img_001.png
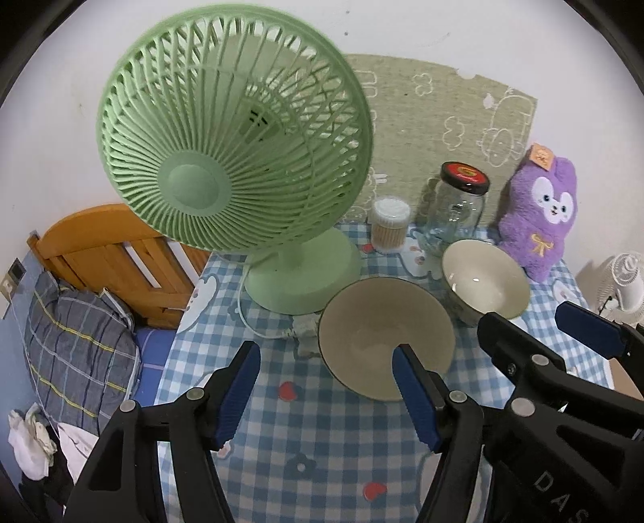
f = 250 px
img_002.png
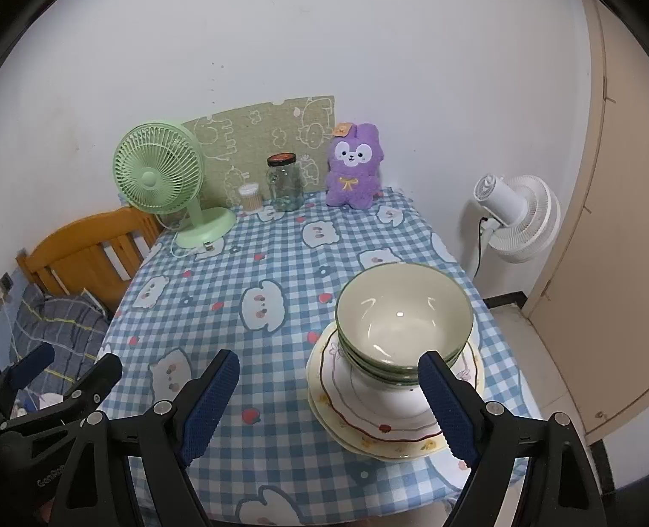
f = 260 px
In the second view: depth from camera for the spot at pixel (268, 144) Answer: 638 millimeters
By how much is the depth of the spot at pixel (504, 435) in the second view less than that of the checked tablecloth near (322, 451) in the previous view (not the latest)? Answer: 154 millimeters
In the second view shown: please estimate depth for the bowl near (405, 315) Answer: 264 millimeters
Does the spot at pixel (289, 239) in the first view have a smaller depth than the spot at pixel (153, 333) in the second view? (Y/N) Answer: Y
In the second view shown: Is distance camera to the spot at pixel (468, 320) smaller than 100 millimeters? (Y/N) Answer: N
